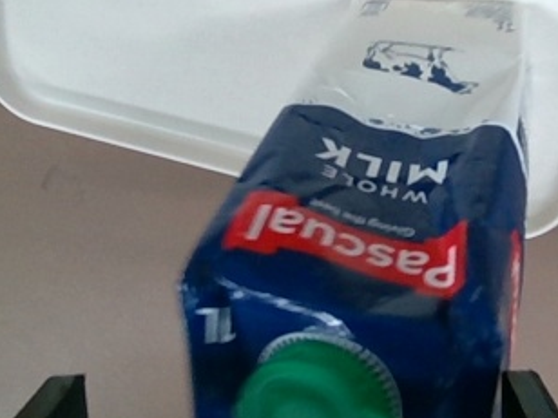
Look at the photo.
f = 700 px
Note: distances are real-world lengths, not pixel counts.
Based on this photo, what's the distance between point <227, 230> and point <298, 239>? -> 16 millimeters
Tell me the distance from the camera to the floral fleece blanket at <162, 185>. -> I can't answer that: there isn't a floral fleece blanket in the photo.
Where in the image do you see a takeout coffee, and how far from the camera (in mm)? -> I don't see any takeout coffee in this image.
